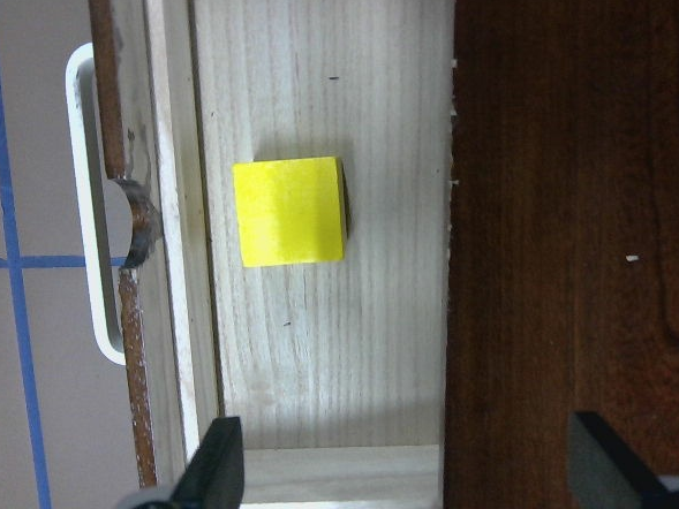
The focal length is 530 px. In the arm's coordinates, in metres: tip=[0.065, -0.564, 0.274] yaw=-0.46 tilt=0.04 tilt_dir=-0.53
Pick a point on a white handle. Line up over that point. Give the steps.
White handle: at (78, 70)
Going straight down, the gripper lands at: (372, 303)
Error right in the picture ≈ -0.142 m
Error up in the picture ≈ 0.128 m
Picture right, in the arm's axes = (cos(yaw), sin(yaw)) = (cos(-0.46), sin(-0.46)) = (0.896, -0.444)
Picture up, in the arm's axes = (-sin(yaw), cos(yaw)) = (0.444, 0.896)
Move = error right · picture right + error up · picture up = -0.142 · (0.896, -0.444) + 0.128 · (0.444, 0.896) = (-0.070, 0.178) m
New position = tip + move = (0.065, -0.564) + (-0.070, 0.178) = (-0.005, -0.386) m
Distance to move = √((-0.070)² + 0.178²) = 0.191 m
Lined up already (within 0.02 m)? 0.191 ≥ 0.02, so no
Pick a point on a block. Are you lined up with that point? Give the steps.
Block: at (289, 200)
Going straight down, the gripper lands at: (372, 303)
Error right in the picture ≈ -0.041 m
Error up in the picture ≈ 0.063 m
Picture right, in the arm's axes = (cos(yaw), sin(yaw)) = (cos(-0.46), sin(-0.46)) = (0.896, -0.444)
Picture up, in the arm's axes = (-sin(yaw), cos(yaw)) = (0.444, 0.896)
Move = error right · picture right + error up · picture up = -0.041 · (0.896, -0.444) + 0.063 · (0.444, 0.896) = (-0.009, 0.075) m
New position = tip + move = (0.065, -0.564) + (-0.009, 0.075) = (0.056, -0.489) m
Distance to move = √((-0.009)² + 0.075²) = 0.076 m
Lined up (within 0.02 m)? 0.076 ≥ 0.02, so no
